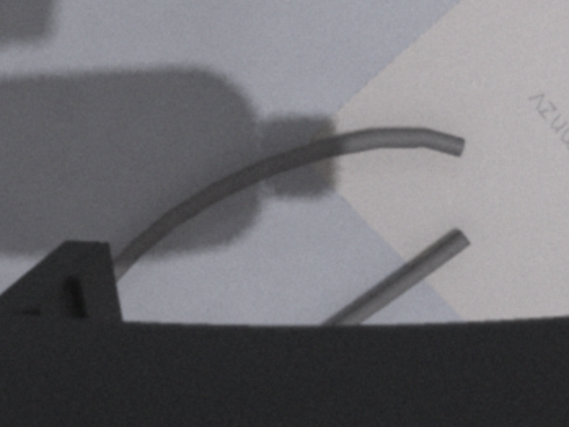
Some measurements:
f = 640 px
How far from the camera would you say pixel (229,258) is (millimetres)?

About 243 mm.

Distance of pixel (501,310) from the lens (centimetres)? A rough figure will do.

About 24 cm.

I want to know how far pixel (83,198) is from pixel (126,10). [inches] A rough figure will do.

About 3 in.

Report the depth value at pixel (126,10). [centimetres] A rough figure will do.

About 21 cm.

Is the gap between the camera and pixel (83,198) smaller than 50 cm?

Yes.

